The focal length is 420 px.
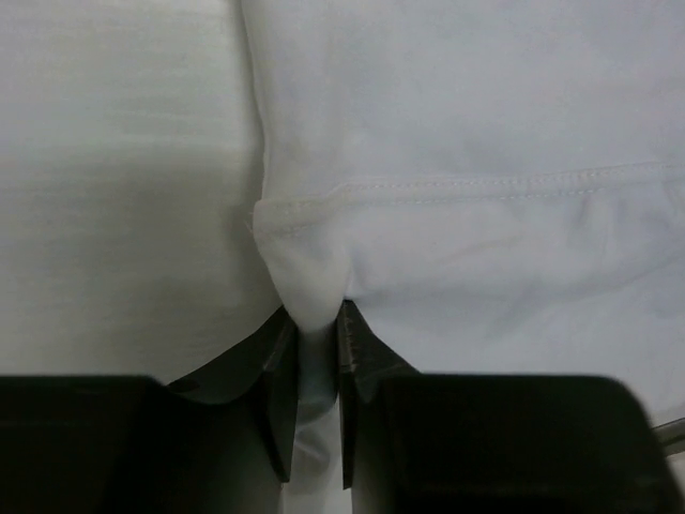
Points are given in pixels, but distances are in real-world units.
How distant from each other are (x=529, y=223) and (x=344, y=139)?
0.092 metres

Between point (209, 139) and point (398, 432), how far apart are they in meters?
0.109

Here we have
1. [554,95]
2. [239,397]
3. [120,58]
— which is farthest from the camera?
[554,95]

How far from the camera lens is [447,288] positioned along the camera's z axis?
0.170m

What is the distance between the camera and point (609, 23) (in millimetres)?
154

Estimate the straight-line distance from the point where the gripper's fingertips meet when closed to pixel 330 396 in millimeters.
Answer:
30

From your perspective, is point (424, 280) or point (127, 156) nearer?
point (127, 156)

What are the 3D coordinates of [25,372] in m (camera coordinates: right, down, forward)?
(-0.092, 0.033, 0.123)

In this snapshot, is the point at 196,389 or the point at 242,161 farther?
the point at 242,161

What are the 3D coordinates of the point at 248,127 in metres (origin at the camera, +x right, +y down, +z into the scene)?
(-0.025, -0.039, 0.124)

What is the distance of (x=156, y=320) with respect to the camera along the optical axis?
13.5 centimetres

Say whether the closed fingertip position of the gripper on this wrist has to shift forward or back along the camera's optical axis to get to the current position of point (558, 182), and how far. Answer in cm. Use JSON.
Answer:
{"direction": "forward", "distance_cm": 2.6}

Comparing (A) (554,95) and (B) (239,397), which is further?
(A) (554,95)

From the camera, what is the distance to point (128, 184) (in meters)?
0.118

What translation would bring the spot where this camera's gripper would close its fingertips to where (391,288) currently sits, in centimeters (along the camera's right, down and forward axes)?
(2.7, -0.6, 1.1)

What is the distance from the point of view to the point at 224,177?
0.415ft

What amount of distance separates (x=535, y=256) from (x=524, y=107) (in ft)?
0.206

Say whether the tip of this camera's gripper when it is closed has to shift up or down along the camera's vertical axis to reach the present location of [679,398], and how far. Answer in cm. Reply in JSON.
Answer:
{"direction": "down", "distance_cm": 7.5}

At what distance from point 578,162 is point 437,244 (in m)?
0.074

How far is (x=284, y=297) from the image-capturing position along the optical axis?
0.141 meters

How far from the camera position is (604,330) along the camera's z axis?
226mm

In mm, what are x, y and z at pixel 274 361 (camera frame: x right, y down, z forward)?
(-13, 21, 89)

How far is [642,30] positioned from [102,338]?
22.4 centimetres

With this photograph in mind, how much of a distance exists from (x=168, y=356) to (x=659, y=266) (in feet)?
0.796

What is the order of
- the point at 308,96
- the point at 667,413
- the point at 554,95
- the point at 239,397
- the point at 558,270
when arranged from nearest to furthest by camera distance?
1. the point at 239,397
2. the point at 308,96
3. the point at 554,95
4. the point at 558,270
5. the point at 667,413

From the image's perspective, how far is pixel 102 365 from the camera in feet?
0.437

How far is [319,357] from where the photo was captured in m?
0.134
